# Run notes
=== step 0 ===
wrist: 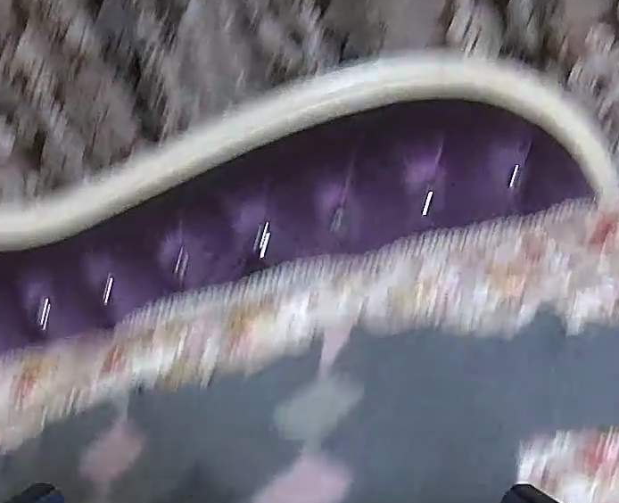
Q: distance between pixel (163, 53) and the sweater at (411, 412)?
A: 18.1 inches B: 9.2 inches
A

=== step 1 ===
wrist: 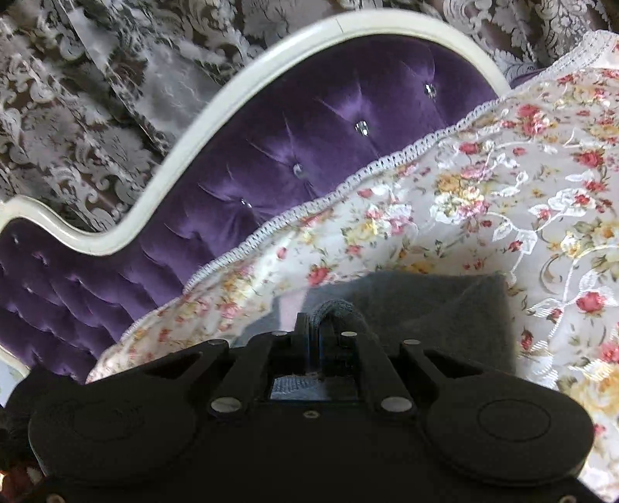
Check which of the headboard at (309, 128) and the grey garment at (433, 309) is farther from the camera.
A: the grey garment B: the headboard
B

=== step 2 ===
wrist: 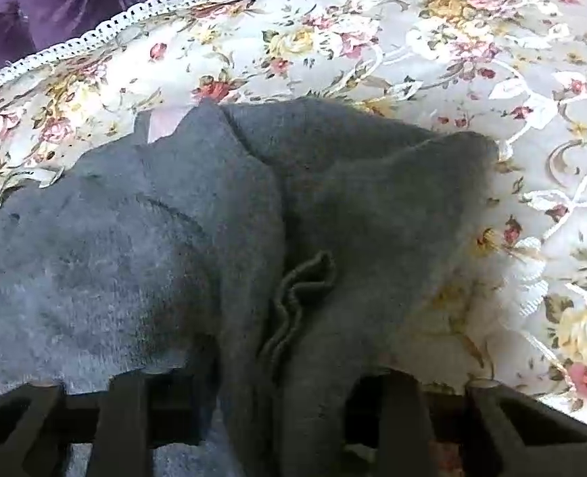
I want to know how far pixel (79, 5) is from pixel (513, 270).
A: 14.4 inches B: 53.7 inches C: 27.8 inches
A

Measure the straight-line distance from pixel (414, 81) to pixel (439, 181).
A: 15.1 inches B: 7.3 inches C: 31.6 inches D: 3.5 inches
D

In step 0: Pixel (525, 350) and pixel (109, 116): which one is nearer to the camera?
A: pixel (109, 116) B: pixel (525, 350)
B

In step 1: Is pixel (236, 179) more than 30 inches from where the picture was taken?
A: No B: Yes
A

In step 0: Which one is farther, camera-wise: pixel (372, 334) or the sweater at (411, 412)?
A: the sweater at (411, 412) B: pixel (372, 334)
B

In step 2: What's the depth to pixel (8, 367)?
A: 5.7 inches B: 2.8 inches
A

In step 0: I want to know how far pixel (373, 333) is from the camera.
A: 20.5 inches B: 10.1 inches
A

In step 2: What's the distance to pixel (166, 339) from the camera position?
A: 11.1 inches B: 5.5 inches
B

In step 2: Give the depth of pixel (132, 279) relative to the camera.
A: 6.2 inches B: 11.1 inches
A

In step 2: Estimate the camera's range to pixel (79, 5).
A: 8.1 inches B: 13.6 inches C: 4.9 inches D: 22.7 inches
B

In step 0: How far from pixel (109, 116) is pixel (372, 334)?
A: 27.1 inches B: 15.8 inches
B

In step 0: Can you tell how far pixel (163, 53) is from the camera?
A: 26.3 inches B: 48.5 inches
A

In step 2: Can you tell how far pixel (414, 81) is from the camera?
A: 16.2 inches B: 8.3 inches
B

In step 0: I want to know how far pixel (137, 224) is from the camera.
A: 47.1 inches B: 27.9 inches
B

